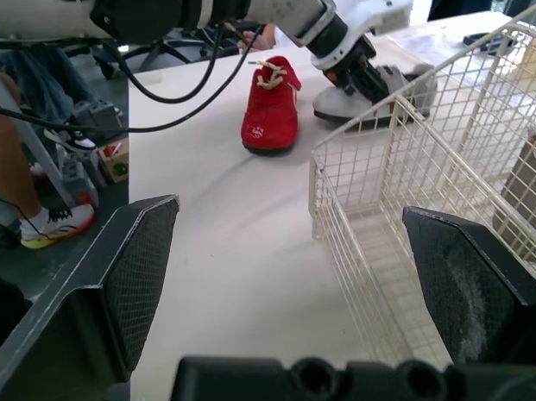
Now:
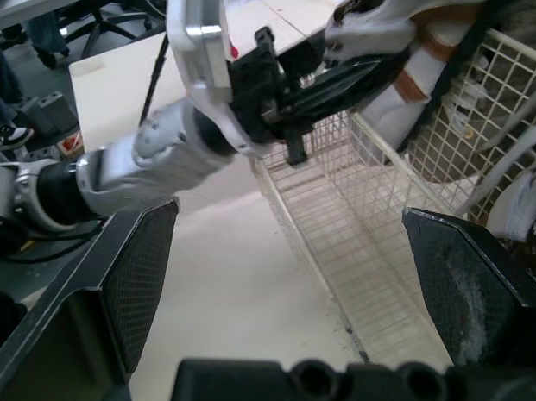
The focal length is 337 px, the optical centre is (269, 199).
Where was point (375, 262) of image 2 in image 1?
hidden
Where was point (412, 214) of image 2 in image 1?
on the gripper
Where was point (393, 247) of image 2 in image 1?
hidden
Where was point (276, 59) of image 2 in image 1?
moved
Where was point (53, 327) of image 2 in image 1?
on the gripper
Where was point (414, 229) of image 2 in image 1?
on the gripper
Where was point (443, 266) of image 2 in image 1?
on the gripper
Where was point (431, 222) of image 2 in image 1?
on the gripper
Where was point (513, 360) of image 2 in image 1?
on the gripper
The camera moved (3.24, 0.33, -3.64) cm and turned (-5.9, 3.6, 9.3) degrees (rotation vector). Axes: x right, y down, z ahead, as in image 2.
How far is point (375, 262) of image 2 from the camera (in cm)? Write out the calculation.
In image 1: hidden, so can't triangulate
Depth: about 27.9 cm
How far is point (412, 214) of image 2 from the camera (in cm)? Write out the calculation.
In image 1: it moves with the camera, so can't triangulate
Depth: about 10.0 cm
